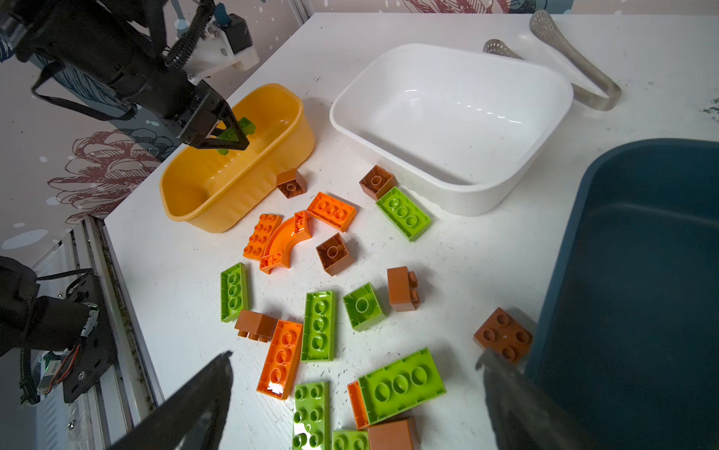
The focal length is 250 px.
Between the surface at <397, 404> and the surface at <637, 381>, how far is it (cm)? Round it. Approximately 16cm.
Judging by depth only, is the surface at <163, 303> nearer to the viewer than the surface at <592, 245>? No.
which is deeper the surface at <536, 240> or the surface at <399, 214> The surface at <399, 214>.
At what distance from the camera does the surface at <637, 381> appear (cm)? Round it. Approximately 17cm.
how far the surface at <592, 245> from the surface at <635, 280>
Give it in cm. Round it. Approximately 3cm.
How far is the surface at <397, 404> from me, looking through this camera (cm)? Round it. Approximately 20cm.
How far does the surface at <163, 303> sit from the surface at <399, 214> (cm)? Round it. Approximately 36cm.
the depth at the surface at <635, 280> (cm)? Round it. Approximately 20cm.
